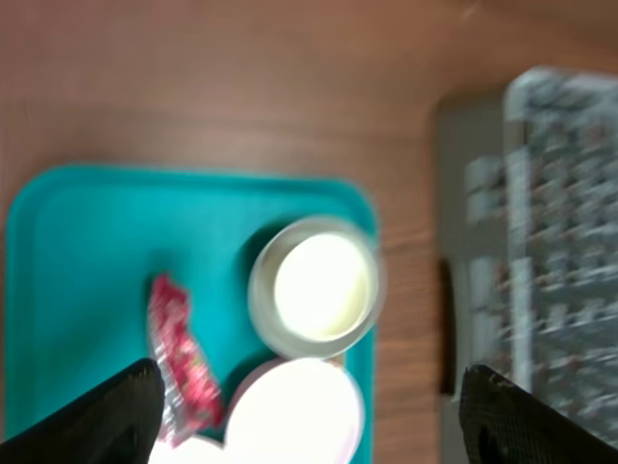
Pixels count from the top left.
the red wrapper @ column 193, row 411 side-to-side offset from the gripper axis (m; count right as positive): -0.097
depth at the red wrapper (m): 0.336
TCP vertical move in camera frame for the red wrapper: down
